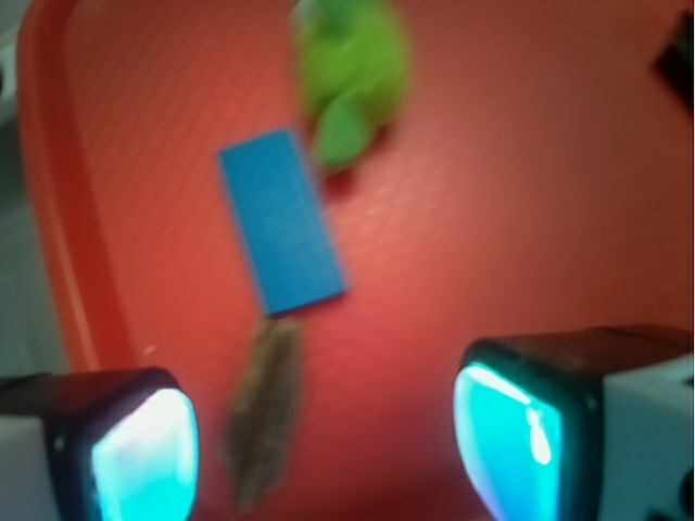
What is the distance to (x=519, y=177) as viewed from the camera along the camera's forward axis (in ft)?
0.445

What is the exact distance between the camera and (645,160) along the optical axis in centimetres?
13.3

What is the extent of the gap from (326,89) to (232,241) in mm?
65

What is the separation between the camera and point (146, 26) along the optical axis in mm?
158

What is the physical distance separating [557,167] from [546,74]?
1.66 inches

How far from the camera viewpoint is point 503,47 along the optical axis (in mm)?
145

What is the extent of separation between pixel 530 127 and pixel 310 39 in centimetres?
9.2

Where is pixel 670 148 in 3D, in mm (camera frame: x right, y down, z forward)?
(141, -49, 133)

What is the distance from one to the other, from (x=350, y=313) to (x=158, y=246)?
3.16 inches

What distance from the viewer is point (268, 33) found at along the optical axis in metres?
0.153

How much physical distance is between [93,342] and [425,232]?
126 millimetres

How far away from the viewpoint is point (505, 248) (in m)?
0.132

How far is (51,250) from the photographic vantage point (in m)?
0.125

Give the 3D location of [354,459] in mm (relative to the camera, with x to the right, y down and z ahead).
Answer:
(9, 69, 125)

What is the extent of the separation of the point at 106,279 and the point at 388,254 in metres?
0.109

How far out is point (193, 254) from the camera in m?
0.139

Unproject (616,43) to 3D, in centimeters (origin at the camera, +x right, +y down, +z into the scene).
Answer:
(12.7, -9.8, 14.2)

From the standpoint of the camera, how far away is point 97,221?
0.142 meters
